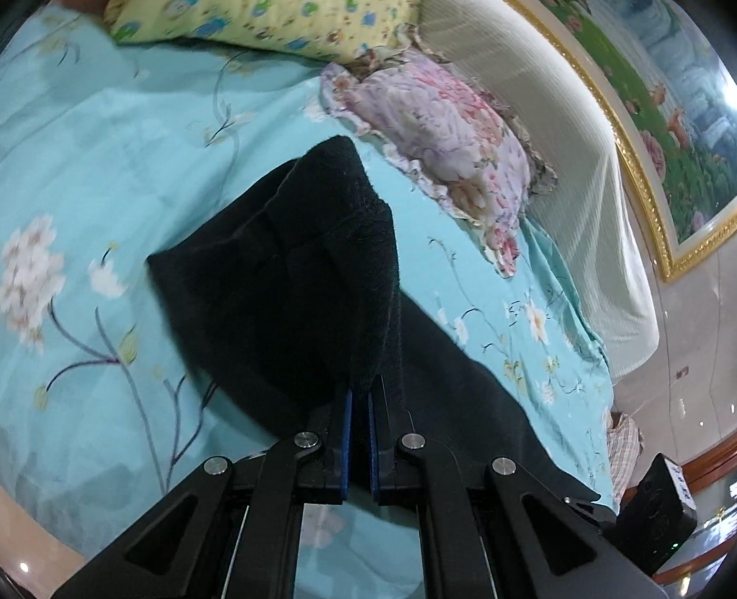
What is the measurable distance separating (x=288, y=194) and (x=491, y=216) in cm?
43.7

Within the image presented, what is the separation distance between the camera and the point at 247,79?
0.243 m

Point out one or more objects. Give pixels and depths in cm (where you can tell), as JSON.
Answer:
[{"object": "cloth", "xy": [294, 283]}, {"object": "cream headboard", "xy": [556, 144], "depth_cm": 45.6}, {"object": "black box", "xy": [661, 511]}]

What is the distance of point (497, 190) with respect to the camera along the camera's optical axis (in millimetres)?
451

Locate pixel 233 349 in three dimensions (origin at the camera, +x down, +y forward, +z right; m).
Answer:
(0.024, 0.132, -0.066)

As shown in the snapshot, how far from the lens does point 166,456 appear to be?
0.314ft

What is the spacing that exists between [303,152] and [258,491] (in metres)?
0.285

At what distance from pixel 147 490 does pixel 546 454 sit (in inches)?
15.67

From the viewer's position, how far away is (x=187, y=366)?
12.3 cm

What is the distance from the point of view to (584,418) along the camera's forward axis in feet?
1.641

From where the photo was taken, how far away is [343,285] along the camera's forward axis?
0.366 feet

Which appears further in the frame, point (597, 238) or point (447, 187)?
point (597, 238)

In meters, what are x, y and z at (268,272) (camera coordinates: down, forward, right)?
(-0.013, 0.135, -0.048)

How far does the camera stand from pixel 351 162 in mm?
104

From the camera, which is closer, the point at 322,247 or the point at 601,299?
the point at 322,247

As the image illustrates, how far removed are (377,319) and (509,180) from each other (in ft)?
1.604

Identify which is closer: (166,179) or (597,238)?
(166,179)

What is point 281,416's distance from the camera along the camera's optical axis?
13.2 cm
